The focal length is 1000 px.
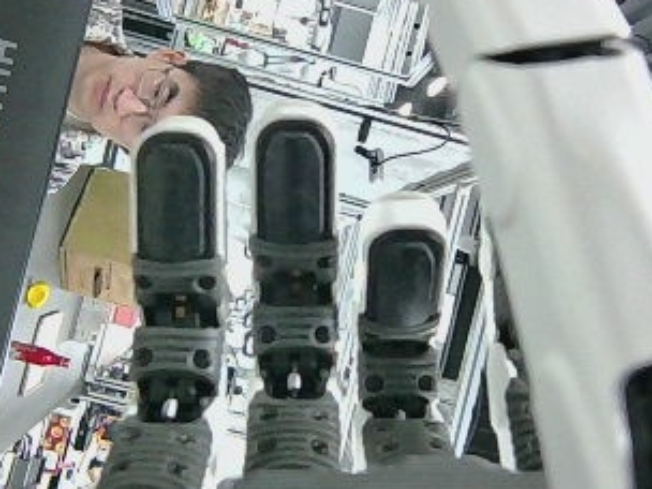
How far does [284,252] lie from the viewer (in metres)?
0.206

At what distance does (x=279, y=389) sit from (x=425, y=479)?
0.077 metres

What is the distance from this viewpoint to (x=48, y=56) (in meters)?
0.692

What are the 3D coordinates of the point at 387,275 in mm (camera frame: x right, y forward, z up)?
(12, 201, -6)

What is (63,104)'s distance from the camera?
696 millimetres

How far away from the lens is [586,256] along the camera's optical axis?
0.284ft

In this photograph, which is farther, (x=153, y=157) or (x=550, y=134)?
(x=153, y=157)

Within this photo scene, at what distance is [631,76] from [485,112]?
14mm

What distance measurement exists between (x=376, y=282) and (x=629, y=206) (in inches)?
4.64

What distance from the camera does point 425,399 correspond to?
0.202m

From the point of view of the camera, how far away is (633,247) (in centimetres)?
8.5

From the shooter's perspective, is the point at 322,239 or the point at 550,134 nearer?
the point at 550,134

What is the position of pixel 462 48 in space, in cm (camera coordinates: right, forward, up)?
(1.4, 10.4, 2.1)

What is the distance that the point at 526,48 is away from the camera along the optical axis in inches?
3.88

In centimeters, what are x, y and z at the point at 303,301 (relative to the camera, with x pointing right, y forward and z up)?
(-0.5, 20.7, -1.2)

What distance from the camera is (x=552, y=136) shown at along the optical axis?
3.61 inches

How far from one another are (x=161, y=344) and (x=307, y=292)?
0.107 ft

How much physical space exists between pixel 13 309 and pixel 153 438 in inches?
21.47

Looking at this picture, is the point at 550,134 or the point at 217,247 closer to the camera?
the point at 550,134

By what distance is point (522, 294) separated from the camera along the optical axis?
0.092m
